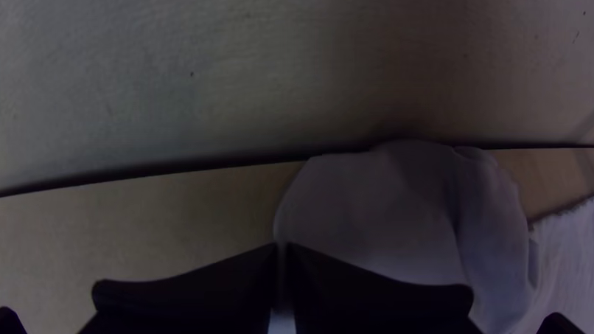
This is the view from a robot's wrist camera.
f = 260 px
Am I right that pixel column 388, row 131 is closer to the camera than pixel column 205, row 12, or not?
No.

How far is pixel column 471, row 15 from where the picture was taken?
The distance from the camera to pixel column 471, row 15 is 85 mm.

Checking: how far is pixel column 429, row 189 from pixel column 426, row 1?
Straight-line distance, pixel column 429, row 189 to pixel column 426, row 1: 105 mm.

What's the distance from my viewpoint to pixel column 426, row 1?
Pixel column 426, row 1 lies at roughly 82 mm from the camera.

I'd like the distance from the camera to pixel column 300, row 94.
Looking through the camera, pixel column 300, row 94 is about 126 mm away.

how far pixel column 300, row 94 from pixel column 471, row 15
The 3D distance between pixel column 300, row 94 and pixel column 471, row 15 comes to 100 mm.

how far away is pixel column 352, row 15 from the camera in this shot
From where the picture was taken, pixel column 352, row 15 is about 89 mm away.

